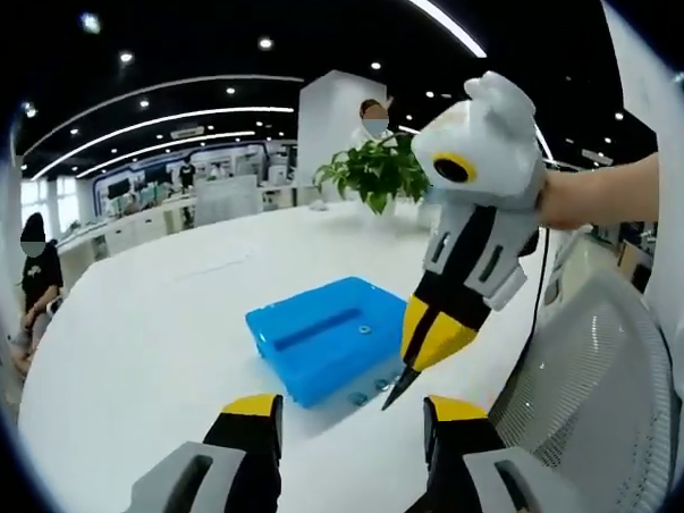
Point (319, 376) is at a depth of 0.18 m.
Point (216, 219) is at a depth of 1.47 m.
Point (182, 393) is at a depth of 0.19 m.
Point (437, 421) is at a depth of 0.07 m.
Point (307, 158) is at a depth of 3.35 m.
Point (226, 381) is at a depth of 0.22 m.
